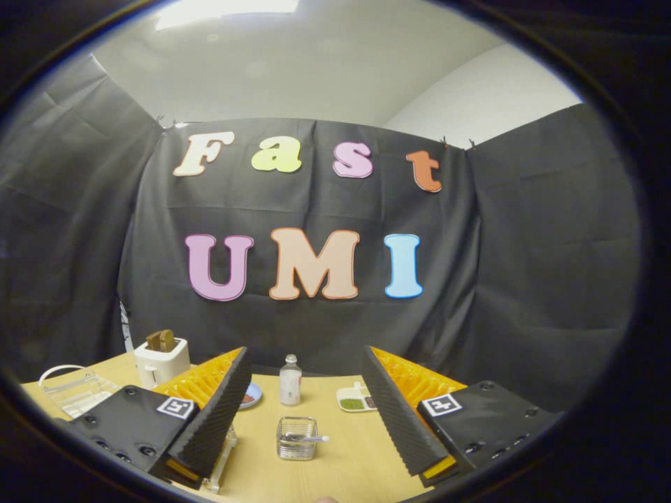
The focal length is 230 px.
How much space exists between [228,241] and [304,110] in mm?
2695

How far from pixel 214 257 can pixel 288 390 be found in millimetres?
686

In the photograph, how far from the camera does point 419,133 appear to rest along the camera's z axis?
218.6 centimetres

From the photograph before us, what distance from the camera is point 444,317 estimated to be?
3.138 ft

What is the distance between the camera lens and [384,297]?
3.098 feet

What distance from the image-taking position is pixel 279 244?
944 millimetres

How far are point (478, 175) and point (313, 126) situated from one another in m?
1.125

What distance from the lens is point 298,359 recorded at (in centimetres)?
83.7

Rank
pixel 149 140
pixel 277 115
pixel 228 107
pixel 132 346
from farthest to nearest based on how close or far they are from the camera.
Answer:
1. pixel 277 115
2. pixel 228 107
3. pixel 149 140
4. pixel 132 346

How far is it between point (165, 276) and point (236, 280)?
14.34 inches

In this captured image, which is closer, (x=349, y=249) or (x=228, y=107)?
(x=349, y=249)

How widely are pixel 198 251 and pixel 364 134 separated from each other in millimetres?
1206

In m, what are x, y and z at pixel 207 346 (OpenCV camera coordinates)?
(-0.544, 0.468, 0.794)

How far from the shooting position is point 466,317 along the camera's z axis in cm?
98.1

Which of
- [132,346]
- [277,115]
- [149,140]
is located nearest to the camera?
[132,346]

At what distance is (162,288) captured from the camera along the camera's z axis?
808 millimetres

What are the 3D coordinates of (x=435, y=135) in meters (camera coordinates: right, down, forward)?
(1.055, -1.361, 1.910)

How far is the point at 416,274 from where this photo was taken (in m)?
1.001

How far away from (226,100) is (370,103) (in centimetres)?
190.0

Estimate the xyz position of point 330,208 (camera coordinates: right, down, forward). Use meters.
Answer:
(-0.022, -0.228, 1.040)

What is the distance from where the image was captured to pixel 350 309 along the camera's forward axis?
2.995ft

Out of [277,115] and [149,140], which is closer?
[149,140]

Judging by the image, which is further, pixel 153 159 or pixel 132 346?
pixel 153 159
